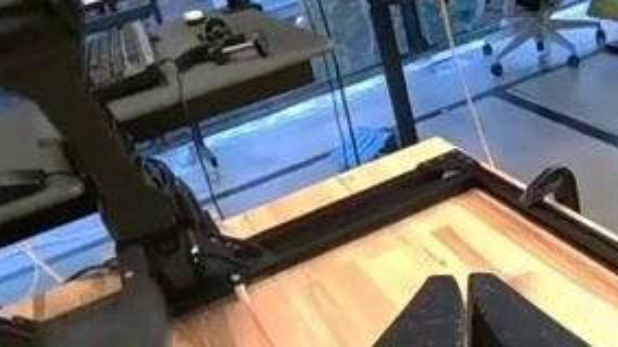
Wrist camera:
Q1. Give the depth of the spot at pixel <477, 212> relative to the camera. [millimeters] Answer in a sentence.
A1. In this image, the depth of the spot at pixel <477, 212> is roughly 812 millimeters.

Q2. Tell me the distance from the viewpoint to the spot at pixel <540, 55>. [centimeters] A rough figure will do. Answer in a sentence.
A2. The spot at pixel <540, 55> is at a depth of 381 centimeters.

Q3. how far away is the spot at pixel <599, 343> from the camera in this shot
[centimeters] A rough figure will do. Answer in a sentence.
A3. In camera coordinates, the spot at pixel <599, 343> has a depth of 56 centimeters.

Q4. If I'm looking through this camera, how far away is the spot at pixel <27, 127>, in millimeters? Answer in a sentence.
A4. The camera is separated from the spot at pixel <27, 127> by 1375 millimeters.

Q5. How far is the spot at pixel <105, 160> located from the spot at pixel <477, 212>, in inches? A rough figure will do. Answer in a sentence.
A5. The spot at pixel <105, 160> and the spot at pixel <477, 212> are 16 inches apart.

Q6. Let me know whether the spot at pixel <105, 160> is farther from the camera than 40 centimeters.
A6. yes

